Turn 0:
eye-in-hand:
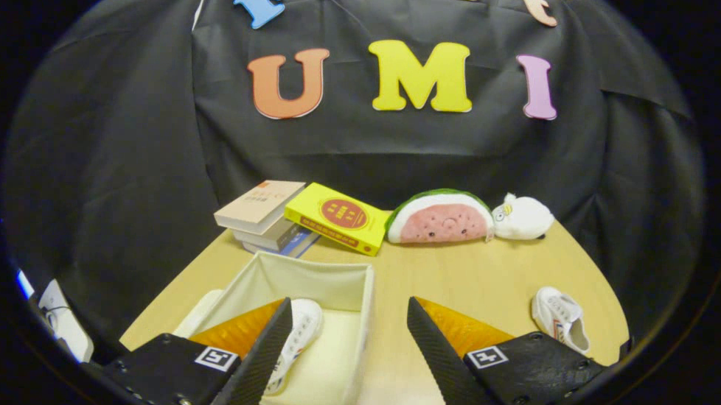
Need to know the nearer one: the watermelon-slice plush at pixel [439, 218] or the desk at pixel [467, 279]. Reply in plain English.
It's the desk.
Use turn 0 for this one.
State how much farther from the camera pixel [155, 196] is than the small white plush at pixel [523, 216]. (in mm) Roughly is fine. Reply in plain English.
Looks like 94 mm.
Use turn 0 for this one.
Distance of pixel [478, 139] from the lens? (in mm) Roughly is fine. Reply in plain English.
760 mm or so.
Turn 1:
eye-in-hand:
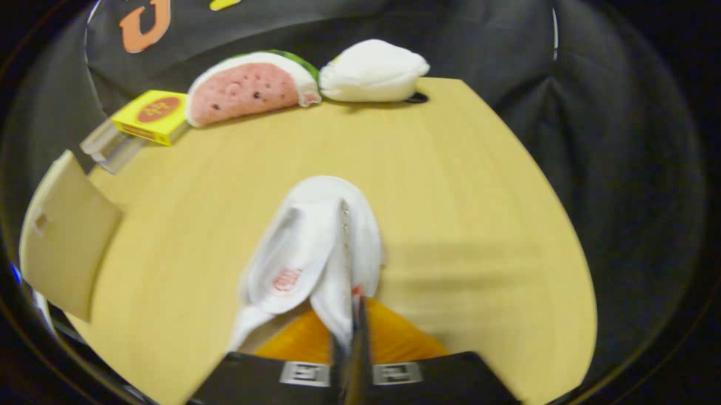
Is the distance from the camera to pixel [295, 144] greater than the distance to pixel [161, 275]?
Yes
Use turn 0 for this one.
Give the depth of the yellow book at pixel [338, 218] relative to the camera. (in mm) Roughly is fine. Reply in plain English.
Depth: 613 mm.
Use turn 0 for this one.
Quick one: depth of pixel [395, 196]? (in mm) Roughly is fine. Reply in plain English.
Approximately 888 mm.
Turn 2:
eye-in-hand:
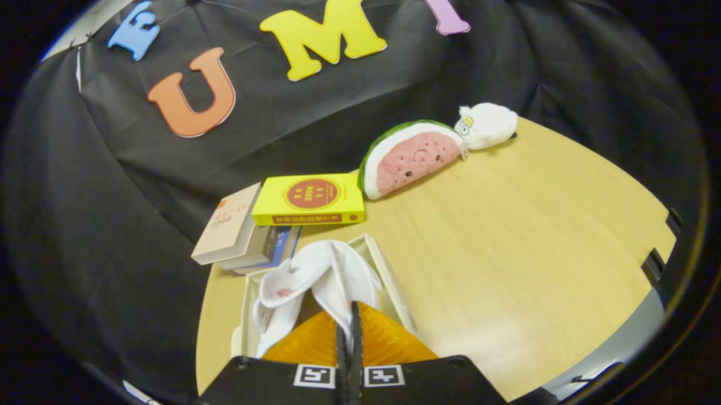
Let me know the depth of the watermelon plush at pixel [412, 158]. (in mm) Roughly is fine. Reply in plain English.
That's 551 mm.
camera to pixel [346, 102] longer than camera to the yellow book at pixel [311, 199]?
Yes
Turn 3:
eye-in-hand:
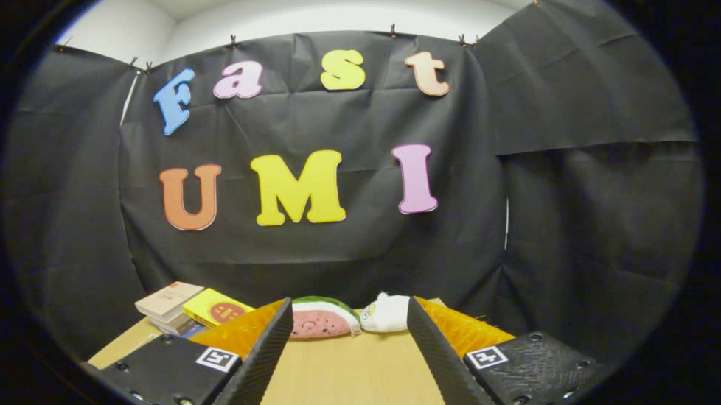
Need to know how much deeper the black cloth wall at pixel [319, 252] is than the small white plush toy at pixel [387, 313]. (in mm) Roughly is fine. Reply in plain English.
That's about 277 mm.
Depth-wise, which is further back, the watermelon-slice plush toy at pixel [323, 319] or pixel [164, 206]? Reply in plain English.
Pixel [164, 206] is deeper.
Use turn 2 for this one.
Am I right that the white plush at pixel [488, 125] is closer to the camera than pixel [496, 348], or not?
No
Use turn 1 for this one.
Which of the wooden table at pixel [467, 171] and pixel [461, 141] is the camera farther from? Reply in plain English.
I'd go with pixel [461, 141].
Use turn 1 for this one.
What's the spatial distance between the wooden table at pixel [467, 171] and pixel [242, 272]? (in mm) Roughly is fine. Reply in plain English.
275 mm
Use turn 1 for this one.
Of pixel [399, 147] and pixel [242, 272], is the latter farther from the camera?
No
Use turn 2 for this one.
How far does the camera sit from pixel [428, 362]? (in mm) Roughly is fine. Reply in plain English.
The depth is 68 mm.
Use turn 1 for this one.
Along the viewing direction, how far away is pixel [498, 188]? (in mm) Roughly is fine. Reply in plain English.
Looks like 245 mm.
